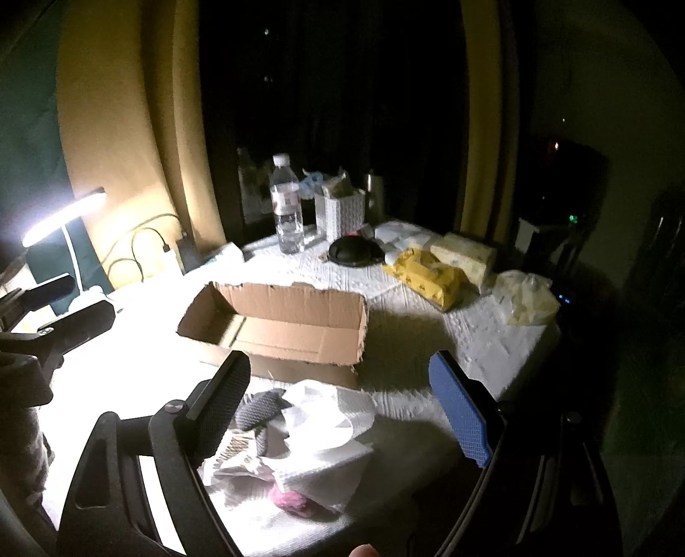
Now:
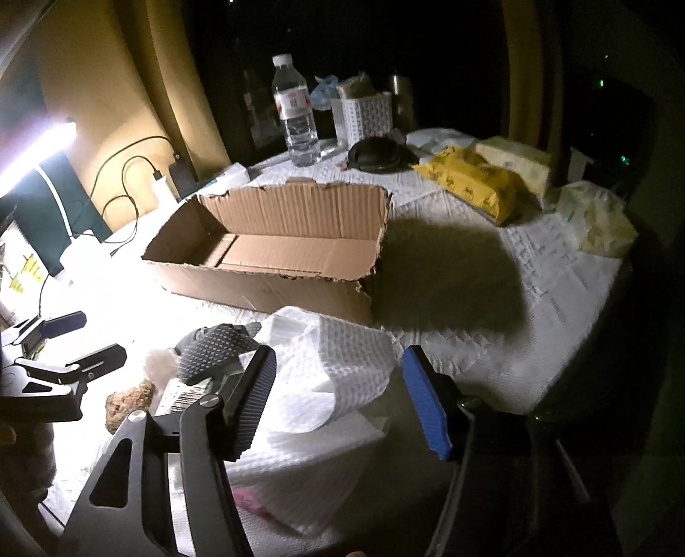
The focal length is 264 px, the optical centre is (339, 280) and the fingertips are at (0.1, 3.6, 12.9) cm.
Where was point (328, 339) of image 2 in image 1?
[342, 399]
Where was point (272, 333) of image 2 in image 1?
[304, 397]
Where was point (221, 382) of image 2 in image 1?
[267, 428]
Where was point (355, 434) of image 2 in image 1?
[357, 450]
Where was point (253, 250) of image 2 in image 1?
[261, 331]
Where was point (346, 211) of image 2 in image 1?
[334, 309]
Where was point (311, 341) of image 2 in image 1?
[332, 401]
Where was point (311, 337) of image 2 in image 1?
[332, 399]
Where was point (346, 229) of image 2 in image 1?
[333, 320]
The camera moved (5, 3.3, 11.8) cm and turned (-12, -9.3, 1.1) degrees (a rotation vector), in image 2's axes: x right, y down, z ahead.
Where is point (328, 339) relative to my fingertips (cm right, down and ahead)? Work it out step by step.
In image 1: (342, 399)
Lens distortion: small
With the camera's turn undone = (342, 399) rotated by (12, 9.3, -1.1) degrees = (385, 338)
Disparity in x = 385 - 328 = 57 px
Pixels from centre = 385 - 339 = 46 px
Depth = (focal length * move right - pixels from centre * move ahead) / disparity = (264 * 5 - 46 * 11.8) / 57 = (1320 - 542.8) / 57 = 777.2 / 57 = 13.6 cm
Right of the camera = (x - centre x) * depth / focal length = (328 - 339) * 13.6 / 264 = -0.6 cm
Down from the camera = (y - centre y) * depth / focal length = (339 - 280) * 13.6 / 264 = 3.0 cm
Offset = (right, down, depth) - fingertips = (-0.6, 3.0, 13.6) - (0.1, 3.6, 12.9) = (-0.7, -0.6, 0.7) cm
Between the fingers? maybe
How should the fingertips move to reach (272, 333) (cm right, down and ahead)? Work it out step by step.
In image 1: (304, 397)
Lens distortion: small
With the camera's turn undone = (304, 397) rotated by (12, 9.3, -1.1) degrees = (350, 335)
Disparity in x = 350 - 272 = 78 px
Pixels from centre = 350 - 339 = 11 px
Depth = (focal length * move right - pixels from centre * move ahead) / disparity = (264 * 5 - 11 * 11.8) / 78 = (1320 - 129.8) / 78 = 1190.2 / 78 = 15.3 cm
Right of the camera ~ -4.0 cm
Down from the camera ~ 3.2 cm
Offset = (right, down, depth) - fingertips = (-4.0, 3.2, 15.3) - (0.1, 3.6, 12.9) = (-4.1, -0.4, 2.4) cm
Between the fingers? no
